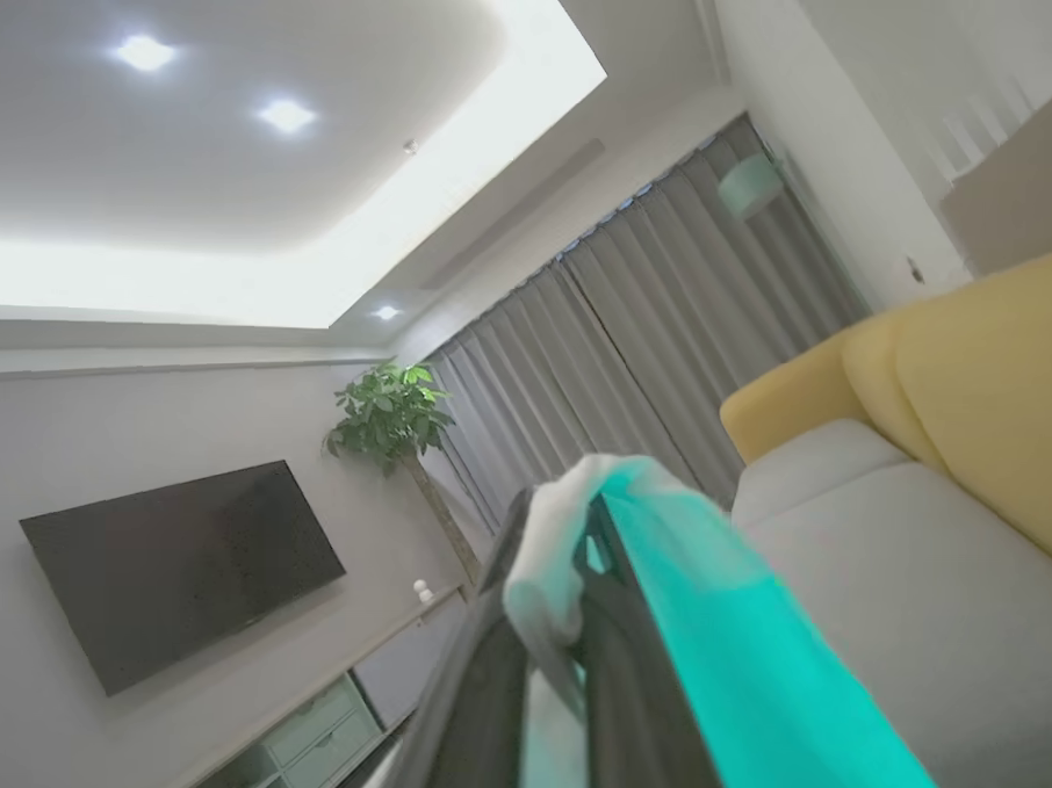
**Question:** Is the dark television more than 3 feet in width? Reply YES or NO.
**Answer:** NO.

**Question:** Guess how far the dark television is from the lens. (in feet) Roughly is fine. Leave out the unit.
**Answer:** 8

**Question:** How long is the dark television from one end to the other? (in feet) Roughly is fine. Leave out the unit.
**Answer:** 4

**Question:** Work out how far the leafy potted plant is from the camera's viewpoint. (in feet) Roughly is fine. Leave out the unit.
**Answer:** 12

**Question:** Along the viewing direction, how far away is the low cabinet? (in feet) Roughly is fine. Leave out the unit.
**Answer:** 7

